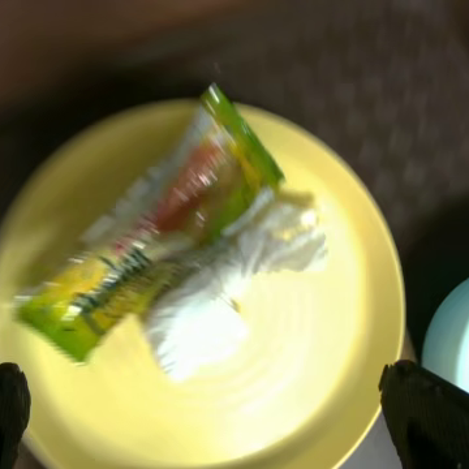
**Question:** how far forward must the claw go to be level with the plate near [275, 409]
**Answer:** 7.8 cm more.

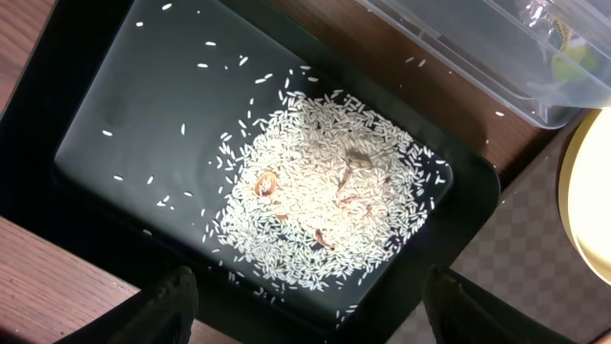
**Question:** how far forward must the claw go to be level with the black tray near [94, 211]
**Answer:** 11.3 cm more.

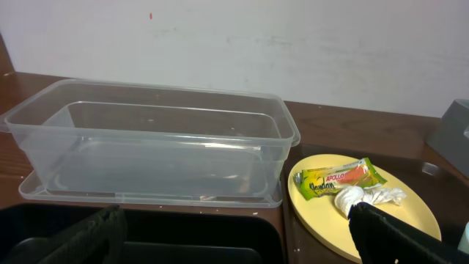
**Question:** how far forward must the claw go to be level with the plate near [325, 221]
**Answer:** 14.8 cm more.

